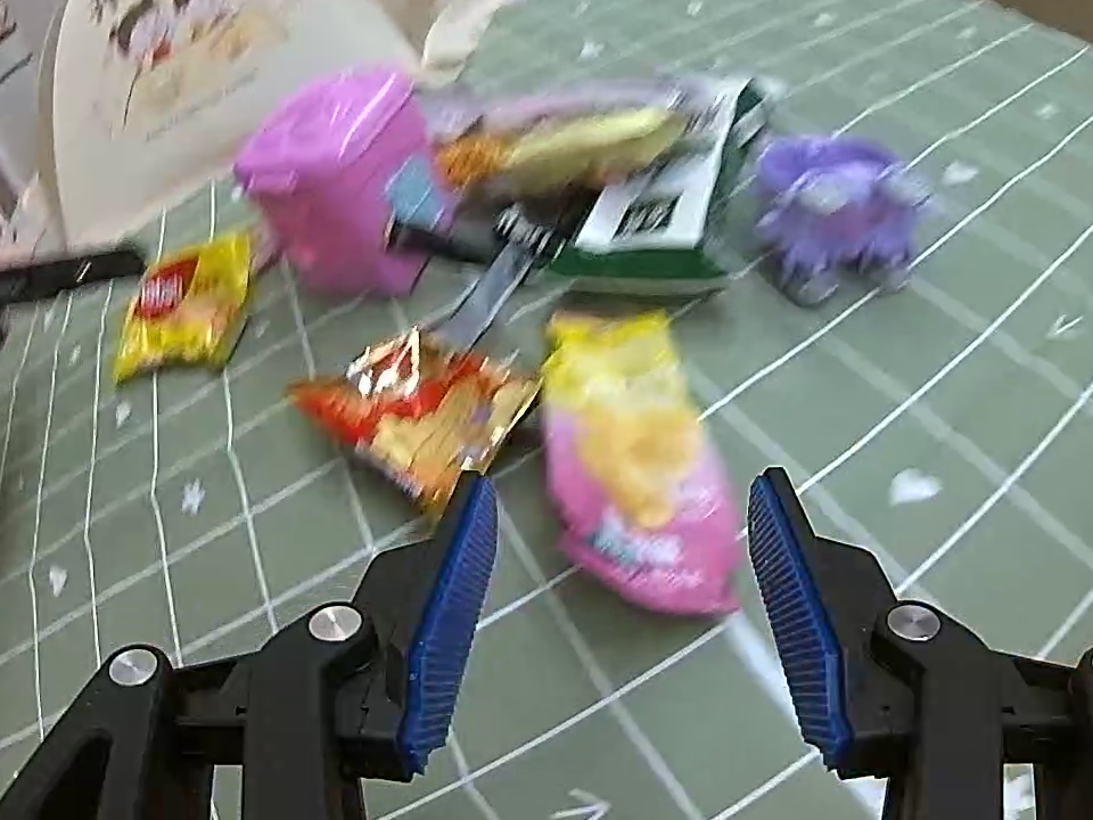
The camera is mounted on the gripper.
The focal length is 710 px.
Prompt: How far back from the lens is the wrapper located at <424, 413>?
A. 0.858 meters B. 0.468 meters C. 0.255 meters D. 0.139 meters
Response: C

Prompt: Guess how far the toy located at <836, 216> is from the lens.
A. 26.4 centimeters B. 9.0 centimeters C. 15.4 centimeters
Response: A

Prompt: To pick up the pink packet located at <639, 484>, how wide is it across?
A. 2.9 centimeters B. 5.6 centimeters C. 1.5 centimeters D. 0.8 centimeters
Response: B

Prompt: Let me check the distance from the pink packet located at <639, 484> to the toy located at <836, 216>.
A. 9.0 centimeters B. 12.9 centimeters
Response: B

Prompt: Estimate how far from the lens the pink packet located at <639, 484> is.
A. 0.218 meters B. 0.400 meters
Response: A

